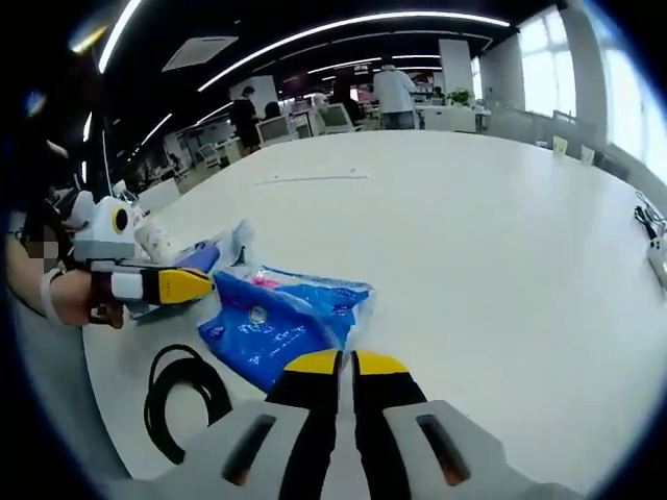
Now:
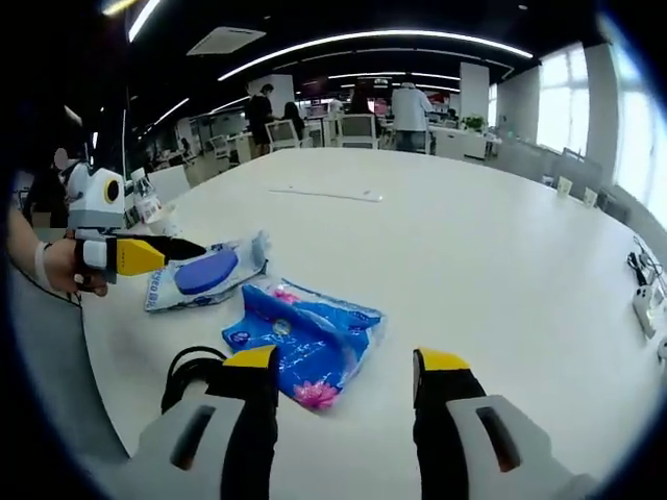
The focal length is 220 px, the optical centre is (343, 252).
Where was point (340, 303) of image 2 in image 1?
[322, 282]
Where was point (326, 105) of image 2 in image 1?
[310, 99]
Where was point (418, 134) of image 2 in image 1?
[405, 115]
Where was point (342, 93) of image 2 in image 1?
[325, 86]
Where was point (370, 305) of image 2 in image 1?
[357, 280]
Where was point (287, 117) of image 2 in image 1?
[270, 116]
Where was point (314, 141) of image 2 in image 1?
[300, 135]
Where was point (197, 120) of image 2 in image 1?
[184, 133]
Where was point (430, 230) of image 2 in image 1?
[422, 197]
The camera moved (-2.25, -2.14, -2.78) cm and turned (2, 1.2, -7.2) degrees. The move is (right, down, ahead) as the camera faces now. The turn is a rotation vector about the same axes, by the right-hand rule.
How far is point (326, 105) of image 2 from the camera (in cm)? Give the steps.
Match in image 1: (310, 99)
Lens distortion: too large to triangulate
Depth ≈ 310.7 cm
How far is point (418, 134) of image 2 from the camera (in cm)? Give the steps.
Match in image 1: (405, 115)
Lens distortion: too large to triangulate
Depth ≈ 232.4 cm
